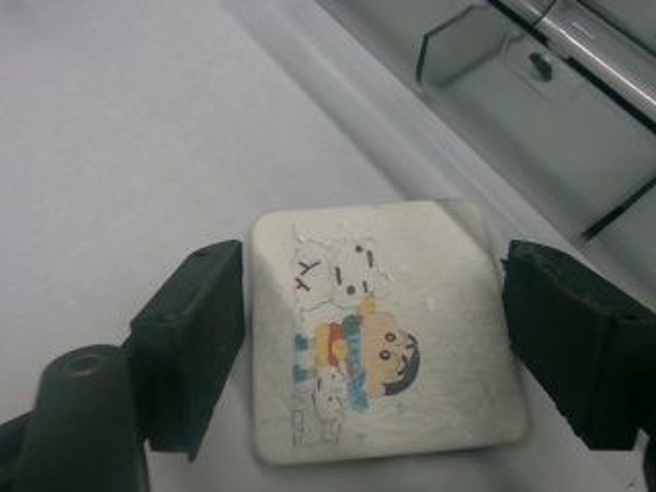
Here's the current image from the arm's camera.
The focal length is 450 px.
the surface at (566, 158) depth value: 12.3 centimetres.
the surface at (5, 183) depth value: 12.5 centimetres.
the small square white tile at (384, 329) depth value: 8.7 centimetres.
the box at (620, 132) depth value: 12.5 centimetres.
the surface at (361, 464) depth value: 9.6 centimetres.
the surface at (392, 335) depth value: 8.7 centimetres.
depth at the surface at (201, 384): 7.0 centimetres.
the surface at (44, 167) camera distance: 12.7 centimetres.
